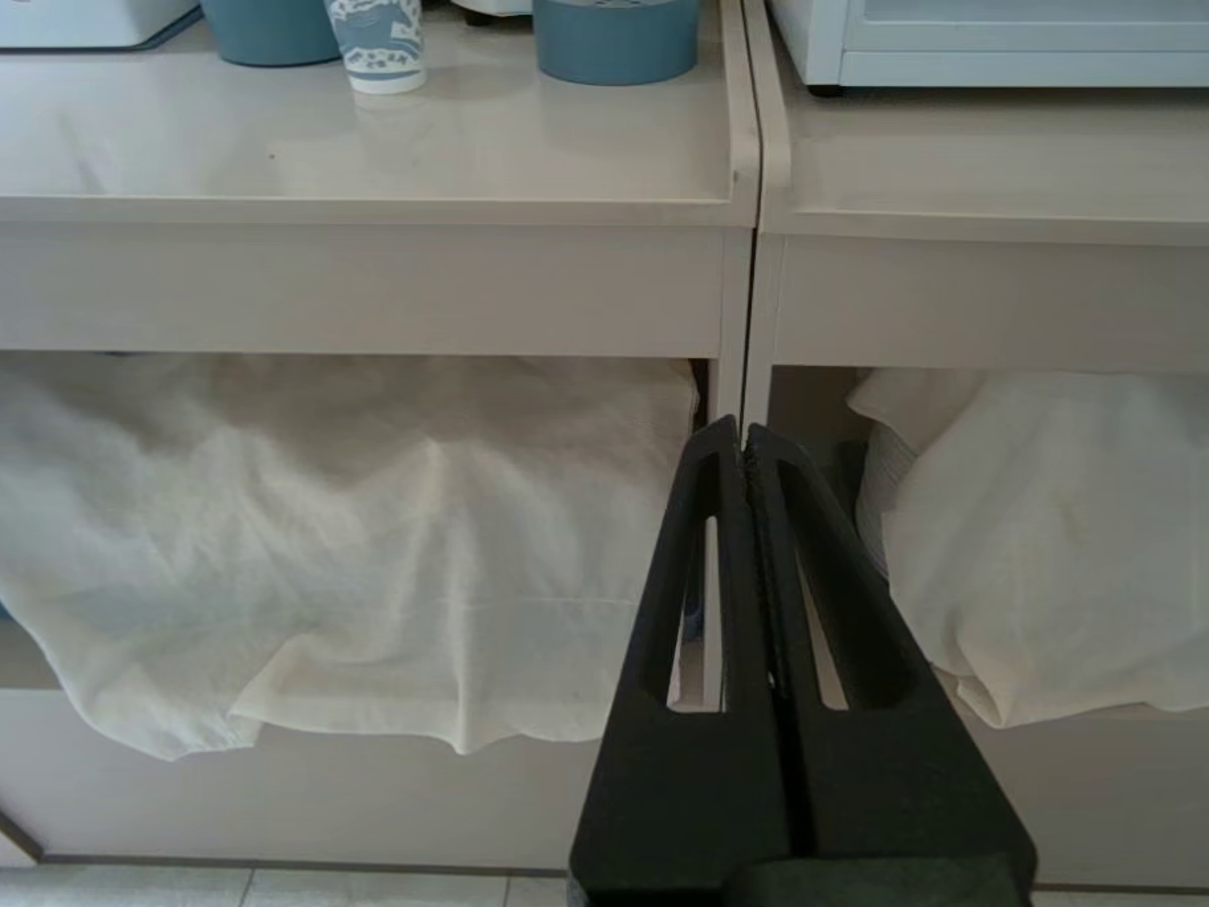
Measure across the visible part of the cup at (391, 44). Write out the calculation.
Physical size ≈ 5.2 cm
Endpoints: (340, 48), (421, 43)
Size in the image = √((421 - 340)² + (48 - 43)²) = 81 px
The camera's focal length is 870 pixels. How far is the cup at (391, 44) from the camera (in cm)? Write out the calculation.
Distance = focal length · physical size / size in the image = 870 · 5.2 / 81 = 55.9 cm
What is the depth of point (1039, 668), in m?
0.779
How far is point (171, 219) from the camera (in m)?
0.467
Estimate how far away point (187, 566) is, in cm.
79.0
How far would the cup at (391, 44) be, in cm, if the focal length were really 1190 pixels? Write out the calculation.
Distance = focal length · physical size / size in the image = 1190 · 5.2 / 81 = 76.4 cm
